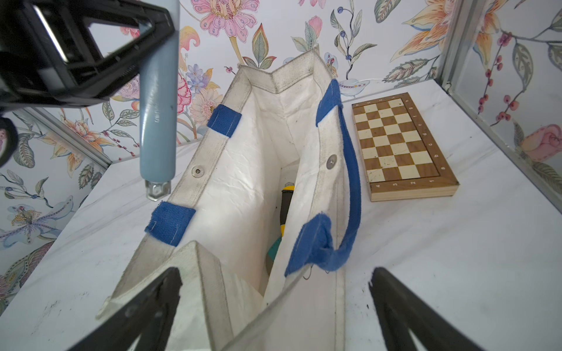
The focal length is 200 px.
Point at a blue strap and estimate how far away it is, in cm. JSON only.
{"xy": [170, 220], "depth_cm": 20.0}
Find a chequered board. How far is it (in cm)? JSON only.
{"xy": [401, 152], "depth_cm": 35.9}
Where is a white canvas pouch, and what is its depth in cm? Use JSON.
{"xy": [276, 138], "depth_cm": 34.5}
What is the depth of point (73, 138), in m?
0.715
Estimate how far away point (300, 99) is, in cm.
29.0
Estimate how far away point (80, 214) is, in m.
0.631
